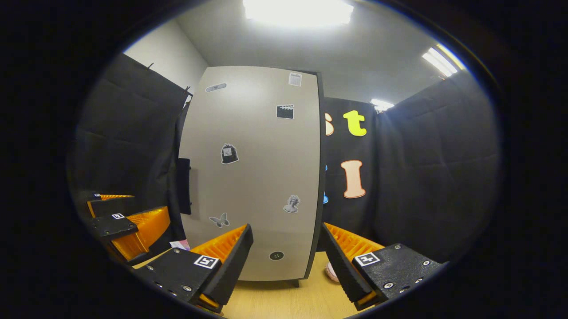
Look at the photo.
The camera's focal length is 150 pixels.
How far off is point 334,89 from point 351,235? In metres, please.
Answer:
1.432 metres.
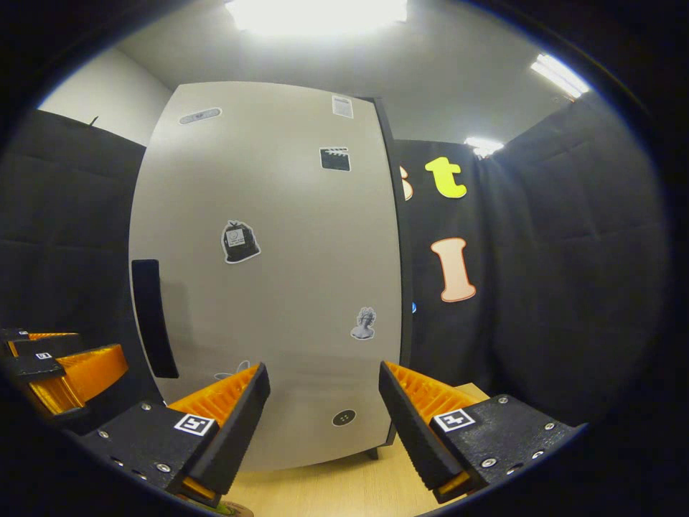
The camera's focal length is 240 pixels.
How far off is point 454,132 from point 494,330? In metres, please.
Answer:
1.244 metres.
